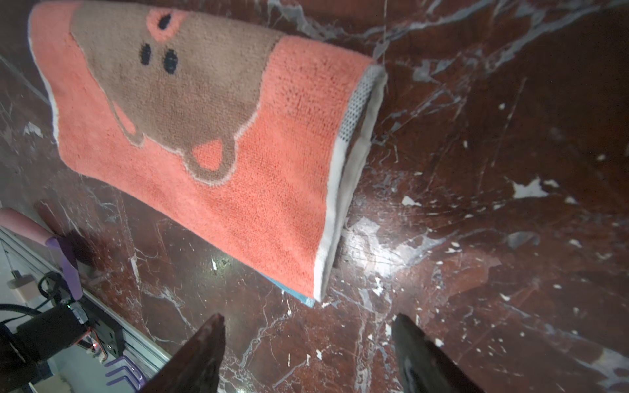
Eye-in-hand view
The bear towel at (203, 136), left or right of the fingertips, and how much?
Left: 0.06 meters.
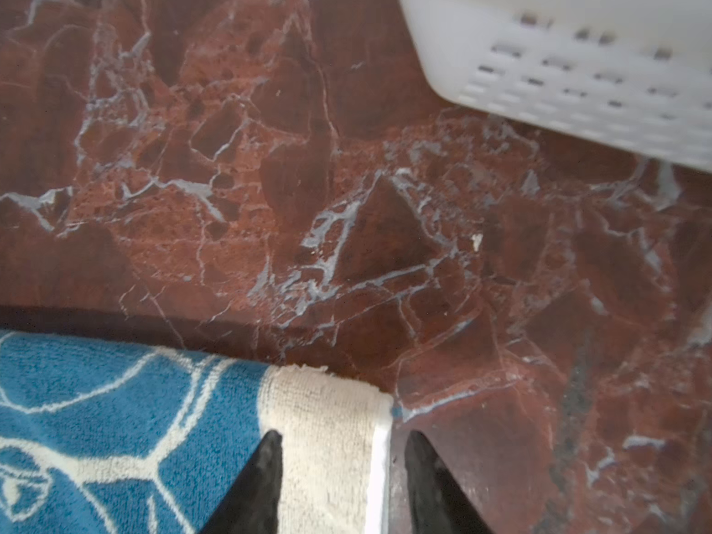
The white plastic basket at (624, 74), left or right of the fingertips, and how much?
Right: 0.06 meters.
